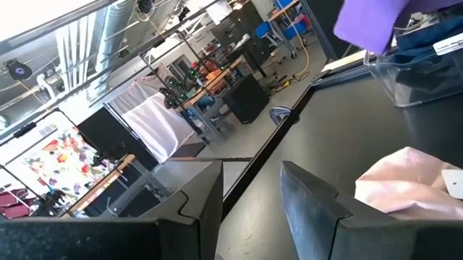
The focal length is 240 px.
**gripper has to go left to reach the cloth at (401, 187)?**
No

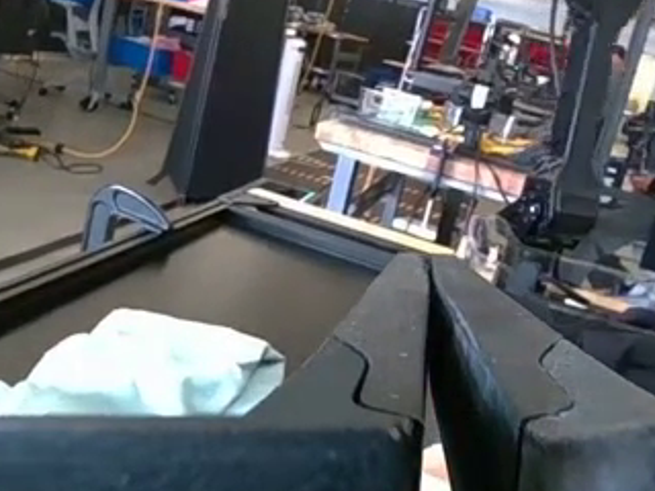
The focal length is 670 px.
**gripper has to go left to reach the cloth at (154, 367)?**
Yes

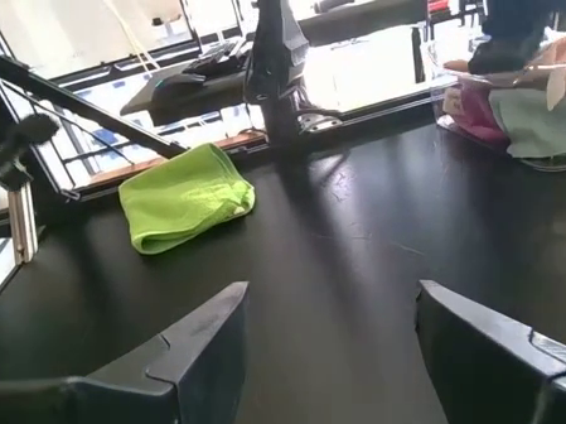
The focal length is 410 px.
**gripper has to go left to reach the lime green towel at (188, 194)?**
Yes

